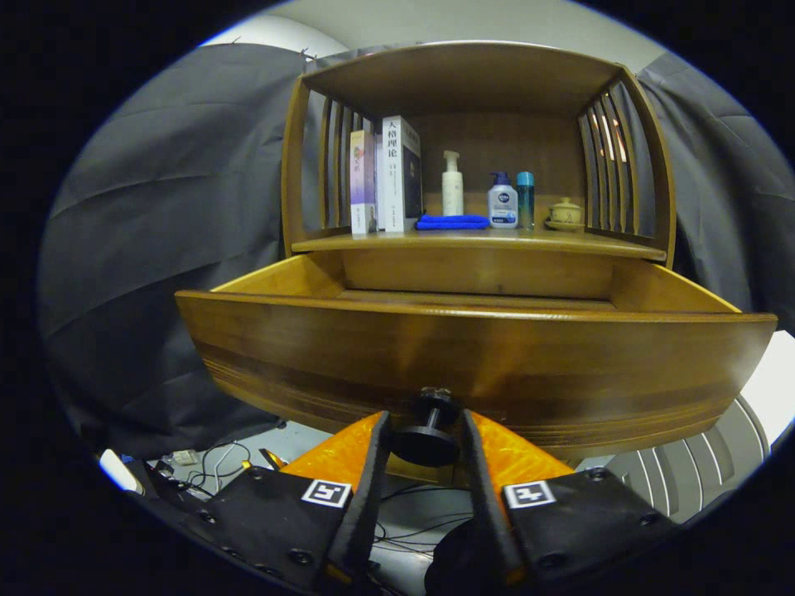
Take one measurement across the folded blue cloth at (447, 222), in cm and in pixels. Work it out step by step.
True span ≈ 13.8 cm
Edge pixels: (416, 222), (489, 222)
Span in the image = 489 − 416 = 73 px
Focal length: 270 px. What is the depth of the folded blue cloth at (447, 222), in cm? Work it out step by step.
Depth = focal length × true span ÷ span in the image = 270 × 13.8 ÷ 73 = 51.0 cm
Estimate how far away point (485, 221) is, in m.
0.484
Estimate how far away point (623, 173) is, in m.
0.336
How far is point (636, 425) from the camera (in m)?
0.140
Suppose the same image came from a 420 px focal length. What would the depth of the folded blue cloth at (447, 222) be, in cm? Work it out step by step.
Depth = focal length × true span ÷ span in the image = 420 × 13.8 ÷ 73 = 79.4 cm
